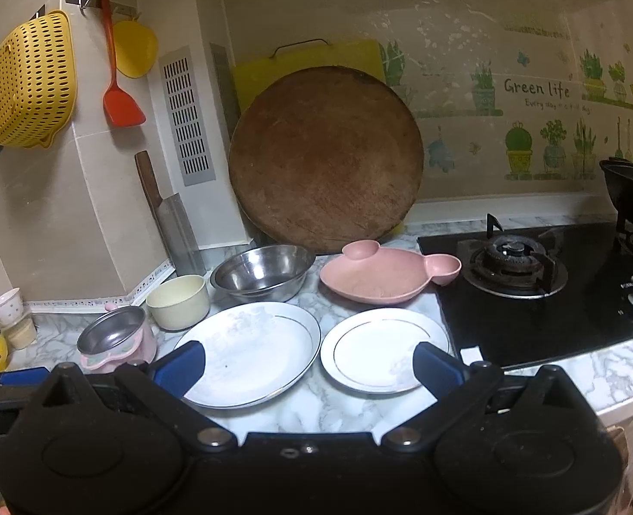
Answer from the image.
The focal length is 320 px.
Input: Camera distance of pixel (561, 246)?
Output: 46.5 centimetres, roughly.
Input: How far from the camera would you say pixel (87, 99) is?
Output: Somewhere near 38.7 centimetres.
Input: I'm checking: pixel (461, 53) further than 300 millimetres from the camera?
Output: yes
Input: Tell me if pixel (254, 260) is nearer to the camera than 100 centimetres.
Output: yes
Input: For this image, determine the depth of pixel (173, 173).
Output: Its depth is about 63.8 centimetres.
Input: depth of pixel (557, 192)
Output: 65.4 centimetres or so.
